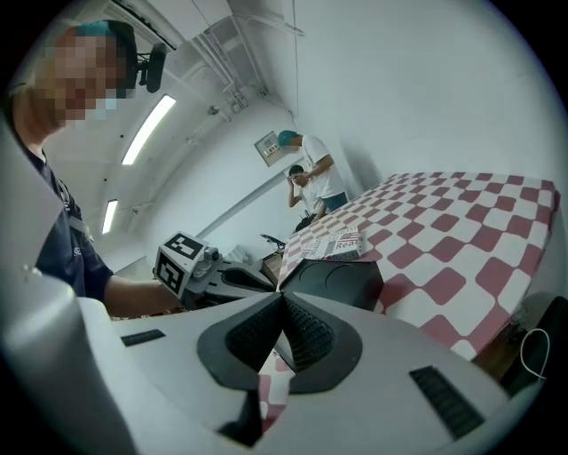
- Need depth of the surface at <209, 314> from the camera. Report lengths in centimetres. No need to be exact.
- Roughly 7 centimetres
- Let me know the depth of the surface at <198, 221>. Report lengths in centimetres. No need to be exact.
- Roughly 296 centimetres
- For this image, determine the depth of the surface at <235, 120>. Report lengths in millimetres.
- Roughly 2277 millimetres
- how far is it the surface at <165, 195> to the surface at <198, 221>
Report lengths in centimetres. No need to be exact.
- Roughly 125 centimetres
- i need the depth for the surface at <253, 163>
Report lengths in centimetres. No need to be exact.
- Roughly 253 centimetres
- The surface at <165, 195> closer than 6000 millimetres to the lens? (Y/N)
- Y
